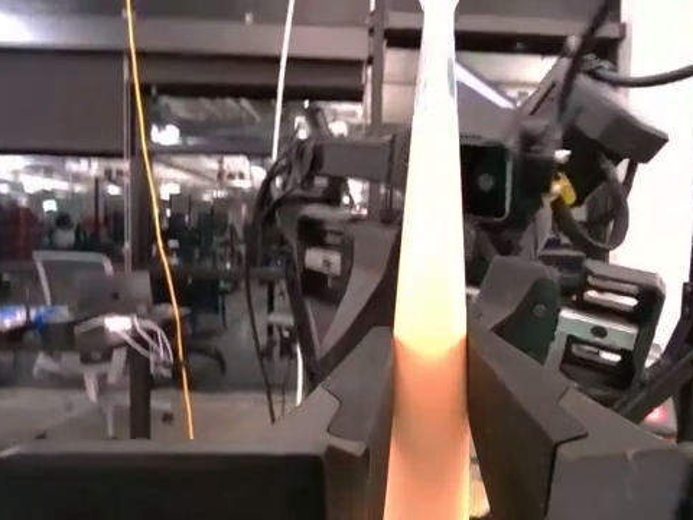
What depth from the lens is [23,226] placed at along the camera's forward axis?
10.734 feet

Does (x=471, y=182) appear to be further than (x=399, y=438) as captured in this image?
Yes

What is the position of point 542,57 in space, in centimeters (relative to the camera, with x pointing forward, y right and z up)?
(305.2, 131.9, 136.7)

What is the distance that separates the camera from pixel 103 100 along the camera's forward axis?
307.8cm

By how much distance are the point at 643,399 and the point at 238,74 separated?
305.1cm

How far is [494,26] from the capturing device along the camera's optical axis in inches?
111.47

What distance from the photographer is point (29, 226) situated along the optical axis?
3.276m

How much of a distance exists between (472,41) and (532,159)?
3.109 metres

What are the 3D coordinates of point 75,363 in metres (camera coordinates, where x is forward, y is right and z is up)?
(2.680, -1.488, -0.571)

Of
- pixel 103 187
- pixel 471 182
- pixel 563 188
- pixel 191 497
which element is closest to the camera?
pixel 191 497

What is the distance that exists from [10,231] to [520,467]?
3.918 metres

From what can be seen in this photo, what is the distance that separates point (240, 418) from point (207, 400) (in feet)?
1.262

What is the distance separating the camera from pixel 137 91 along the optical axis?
9.887 feet

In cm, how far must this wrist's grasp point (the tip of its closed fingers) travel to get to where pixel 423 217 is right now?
3.0

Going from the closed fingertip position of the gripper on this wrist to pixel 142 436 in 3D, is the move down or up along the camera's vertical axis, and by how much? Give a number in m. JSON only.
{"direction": "down", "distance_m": 0.754}

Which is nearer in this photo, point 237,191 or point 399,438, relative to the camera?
point 399,438

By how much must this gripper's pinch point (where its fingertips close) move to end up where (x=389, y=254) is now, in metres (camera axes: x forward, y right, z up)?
(0.105, 0.001, 0.022)

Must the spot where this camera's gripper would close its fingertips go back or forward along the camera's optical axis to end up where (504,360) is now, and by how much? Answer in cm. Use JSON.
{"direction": "back", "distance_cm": 2.4}

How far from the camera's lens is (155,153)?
331.1cm

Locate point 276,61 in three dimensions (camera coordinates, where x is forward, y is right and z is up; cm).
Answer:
(300.5, -43.7, 125.6)

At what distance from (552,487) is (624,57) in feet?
11.716

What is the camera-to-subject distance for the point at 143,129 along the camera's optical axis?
3.032 metres

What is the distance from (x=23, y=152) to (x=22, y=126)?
15.9 centimetres

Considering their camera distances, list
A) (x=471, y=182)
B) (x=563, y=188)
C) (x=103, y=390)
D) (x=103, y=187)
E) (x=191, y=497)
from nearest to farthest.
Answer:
1. (x=191, y=497)
2. (x=471, y=182)
3. (x=563, y=188)
4. (x=103, y=390)
5. (x=103, y=187)

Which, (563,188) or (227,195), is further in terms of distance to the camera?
(227,195)

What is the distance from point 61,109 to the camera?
306.5 cm

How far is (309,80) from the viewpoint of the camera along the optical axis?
302.1 cm
